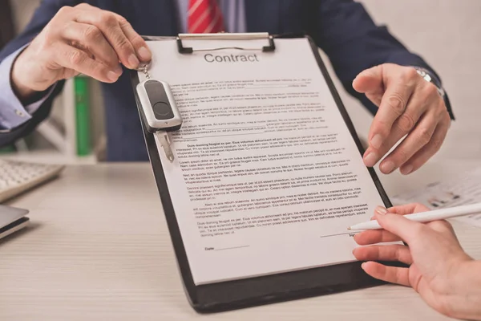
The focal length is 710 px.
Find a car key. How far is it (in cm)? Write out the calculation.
Location: (159, 111)
Opposite edges: (149, 77), (172, 160)
Apparent size = √((172 − 149)² + (160 − 77)²) = 86 px
Physical size ≈ 9.2 cm
Distance = focal length × physical size ÷ apparent size = 710 × 9.2 ÷ 86 = 76.0 cm
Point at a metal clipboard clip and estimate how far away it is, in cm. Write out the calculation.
Location: (226, 38)
Opposite edges: (177, 42), (273, 41)
Apparent size = √((273 − 177)² + (42 − 41)²) = 96 px
Physical size ≈ 11.7 cm
Distance = focal length × physical size ÷ apparent size = 710 × 11.7 ÷ 96 = 86.5 cm
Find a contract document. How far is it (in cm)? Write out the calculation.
Location: (259, 161)
Opposite edges: (213, 41), (300, 267)
Apparent size = √((300 − 213)² + (267 − 41)²) = 242 px
Physical size ≈ 25.7 cm
Distance = focal length × physical size ÷ apparent size = 710 × 25.7 ÷ 242 = 75.4 cm
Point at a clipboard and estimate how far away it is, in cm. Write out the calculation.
Location: (258, 283)
Opposite edges: (198, 35), (280, 300)
Apparent size = √((280 − 198)² + (300 − 35)²) = 277 px
Physical size ≈ 26.1 cm
Distance = focal length × physical size ÷ apparent size = 710 × 26.1 ÷ 277 = 66.9 cm
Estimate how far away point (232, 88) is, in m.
0.809
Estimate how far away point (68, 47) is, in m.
0.851
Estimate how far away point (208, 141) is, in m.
0.756
